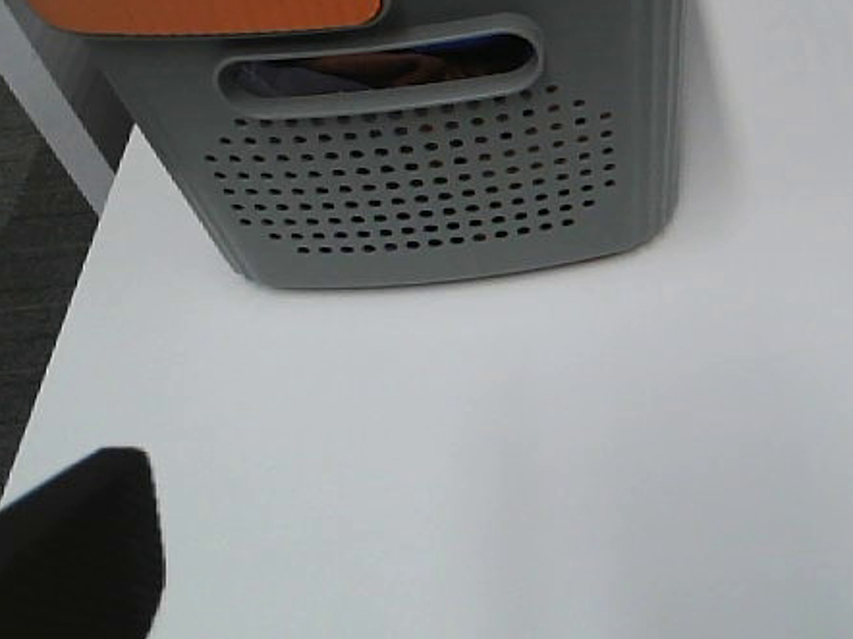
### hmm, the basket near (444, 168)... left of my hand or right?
left

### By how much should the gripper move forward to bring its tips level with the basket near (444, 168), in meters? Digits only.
0.286

